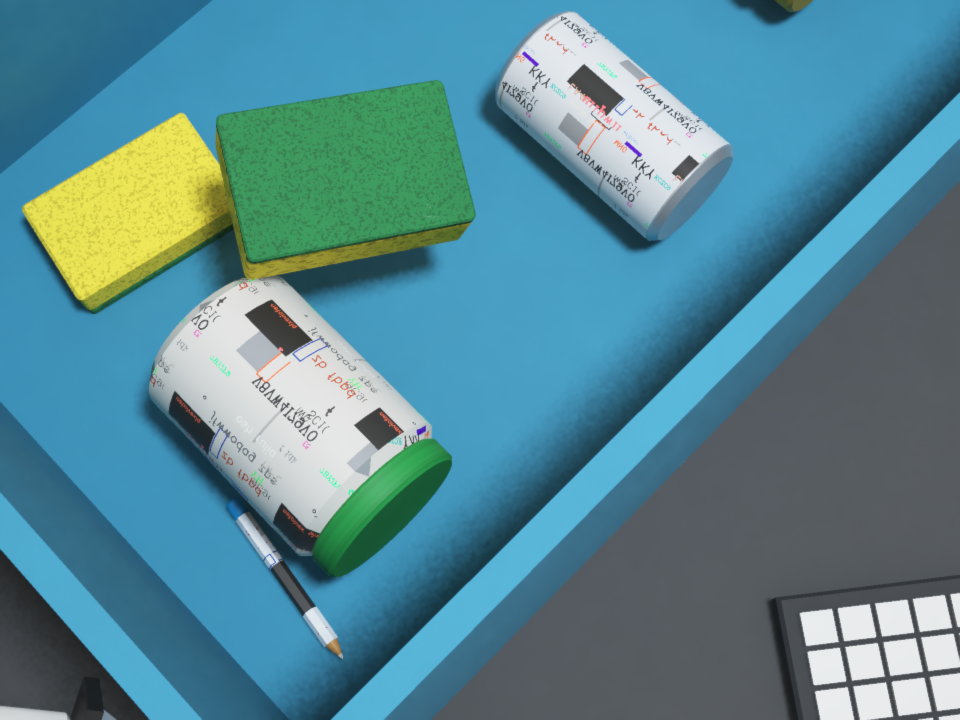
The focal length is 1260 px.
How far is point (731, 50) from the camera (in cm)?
73.6
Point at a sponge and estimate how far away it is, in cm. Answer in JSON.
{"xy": [343, 178], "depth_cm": 59.2}
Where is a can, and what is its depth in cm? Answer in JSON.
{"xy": [612, 125], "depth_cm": 65.2}
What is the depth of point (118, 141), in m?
0.723
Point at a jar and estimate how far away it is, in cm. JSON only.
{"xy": [298, 422], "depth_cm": 58.0}
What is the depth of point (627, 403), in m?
0.673
